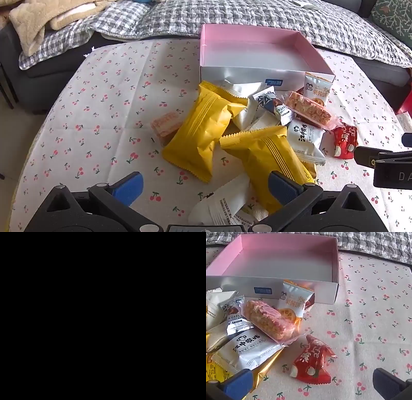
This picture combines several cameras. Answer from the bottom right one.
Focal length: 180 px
> Measure how far point 372,235 and the red packet seen at 312,362 are from each other. [cm] Round it.
~39 cm
> Along the viewing direction, how far away is the red packet seen at 312,362? [cm] Round it.
~21 cm
> Please tell me the depth of point 375,240 as seen from the camera. [cm] Round it.
~44 cm
> camera to point 273,311 distance pls
[cm] Round it.
~24 cm
> Who's closer to the camera, point 283,295 or point 372,235?
point 283,295
> Give the depth of point 292,305 relative to the camera. [cm] Round it.
~26 cm
> how far away is point 251,395 from the camera in this shot
[cm] Round it.
~21 cm
> depth from camera for point 396,301
[cm] Round it.
~34 cm
